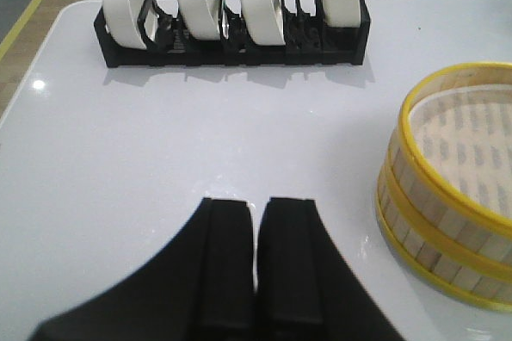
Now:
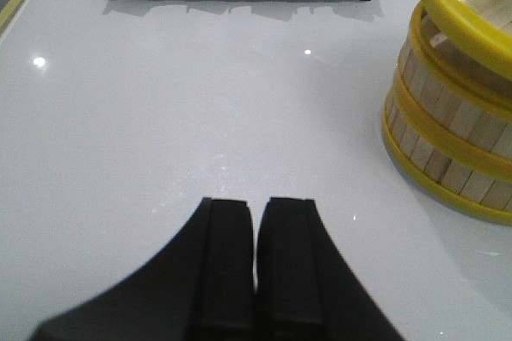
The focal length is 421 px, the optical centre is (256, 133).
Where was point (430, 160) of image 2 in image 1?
[422, 251]
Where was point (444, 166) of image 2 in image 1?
[435, 258]
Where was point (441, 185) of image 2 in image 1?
[432, 273]
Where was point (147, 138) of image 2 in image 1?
[149, 223]
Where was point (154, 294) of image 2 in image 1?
on the gripper
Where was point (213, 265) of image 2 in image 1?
on the gripper
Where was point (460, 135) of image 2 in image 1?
[449, 235]
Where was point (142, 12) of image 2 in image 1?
[141, 81]
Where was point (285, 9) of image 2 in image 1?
[279, 76]
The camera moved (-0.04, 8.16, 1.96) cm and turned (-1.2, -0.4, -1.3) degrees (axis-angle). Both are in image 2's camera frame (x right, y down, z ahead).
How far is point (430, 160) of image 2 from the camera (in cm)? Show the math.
In image 1: (422, 251)
Lens distortion: small
Corrected for the turn = (422, 251) rotated by (1.2, 0.4, 1.3) degrees = (422, 246)
Parallax in y = 246 − 160 = 86 px
Pixels from centre = 246 − 133 = 113 px
Depth = (focal length × move down − pixels from centre × move ahead) / parallax = (421 × 8.16 − 113 × 1.96) / 86 = (3435.36 − 221.48) / 86 = 3213.88 / 86 = 37.4 cm
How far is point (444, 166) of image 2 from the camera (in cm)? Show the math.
In image 1: (435, 258)
Lens distortion: small
Corrected for the turn = (435, 258) rotated by (1.2, 0.4, 1.3) degrees = (435, 253)
Parallax in y = 253 − 166 = 87 px
Pixels from centre = 253 − 133 = 120 px
Depth = (focal length × move down − pixels from centre × move ahead) / parallax = (421 × 8.16 − 120 × 1.96) / 87 = (3435.36 − 235.2) / 87 = 3200.16 / 87 = 36.8 cm
